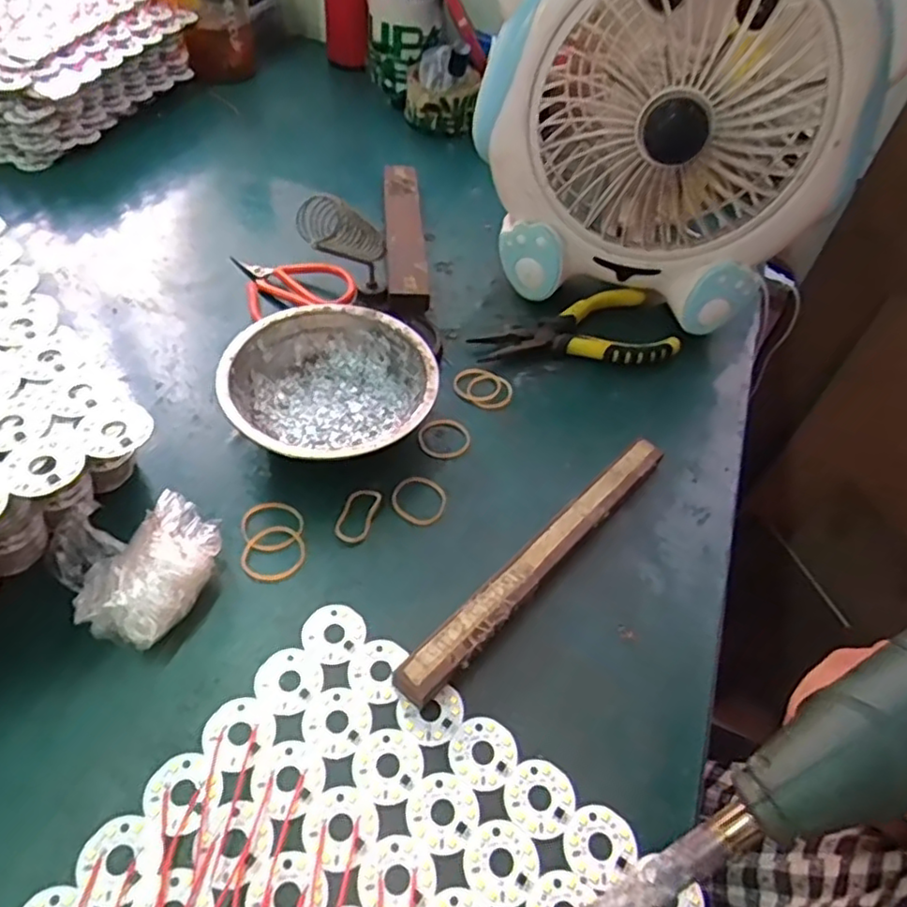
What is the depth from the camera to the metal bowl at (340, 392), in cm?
40.6
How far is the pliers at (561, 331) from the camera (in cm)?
48.5
